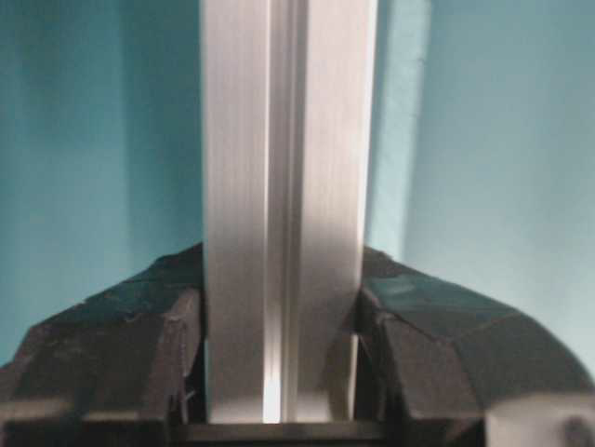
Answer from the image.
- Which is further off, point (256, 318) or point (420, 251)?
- Point (420, 251).
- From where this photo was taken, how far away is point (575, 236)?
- Approx. 22.9cm.
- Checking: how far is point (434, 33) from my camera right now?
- Approx. 20.7cm.
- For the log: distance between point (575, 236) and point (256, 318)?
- Approx. 16.7cm.
